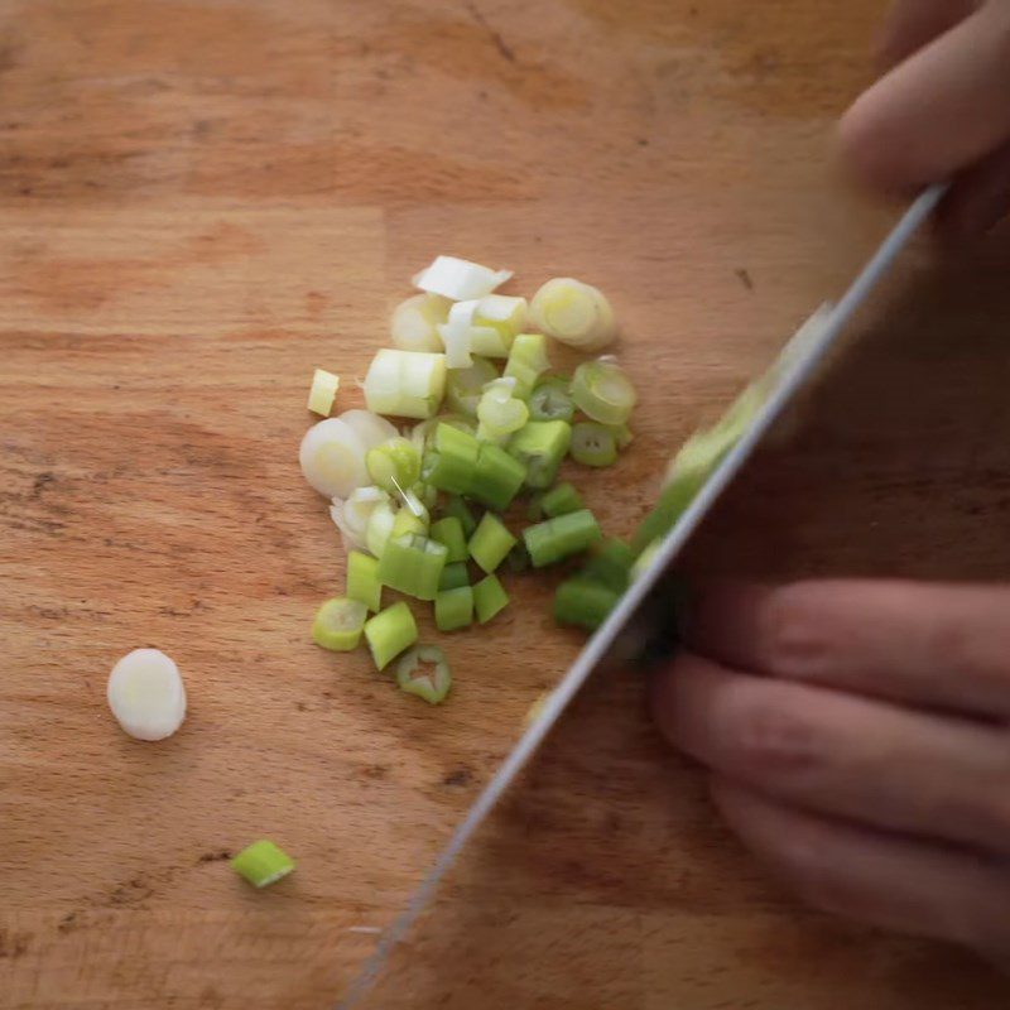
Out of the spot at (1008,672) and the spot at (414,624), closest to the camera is the spot at (1008,672).
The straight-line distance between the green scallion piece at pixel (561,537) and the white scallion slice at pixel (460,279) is 4.5 cm.
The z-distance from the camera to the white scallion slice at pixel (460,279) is 28.0 cm.
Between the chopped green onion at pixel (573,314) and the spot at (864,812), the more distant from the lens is the chopped green onion at pixel (573,314).
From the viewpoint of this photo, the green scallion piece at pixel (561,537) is 27.0 cm away.
